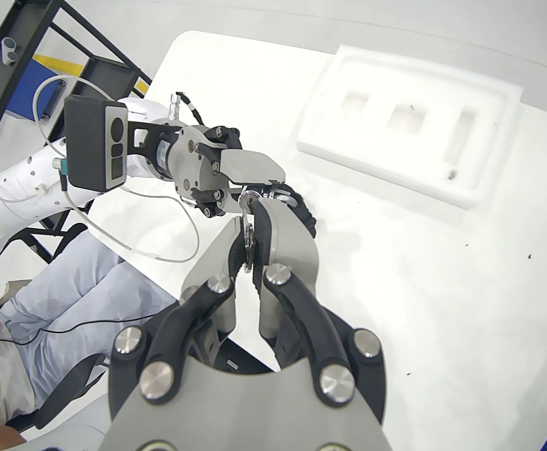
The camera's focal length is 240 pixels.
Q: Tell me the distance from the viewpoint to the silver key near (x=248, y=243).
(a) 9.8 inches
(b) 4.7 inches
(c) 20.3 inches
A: b
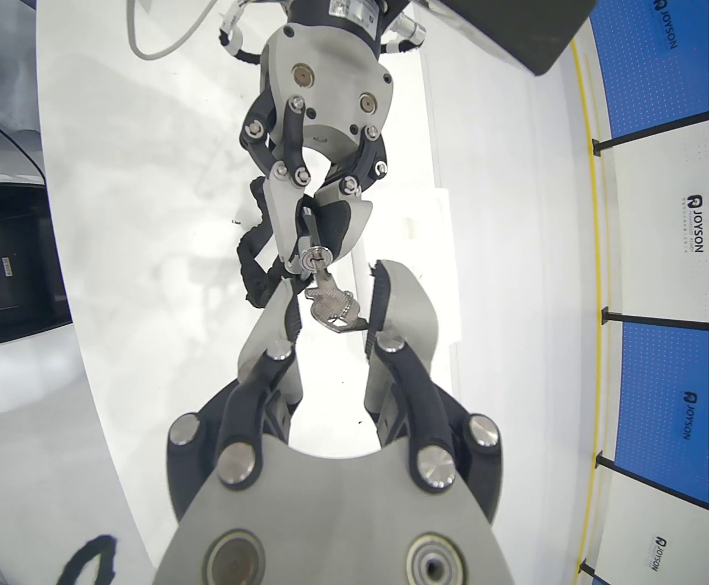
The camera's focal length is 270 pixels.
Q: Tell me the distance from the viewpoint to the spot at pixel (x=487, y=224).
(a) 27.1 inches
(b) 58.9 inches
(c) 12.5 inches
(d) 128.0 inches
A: b
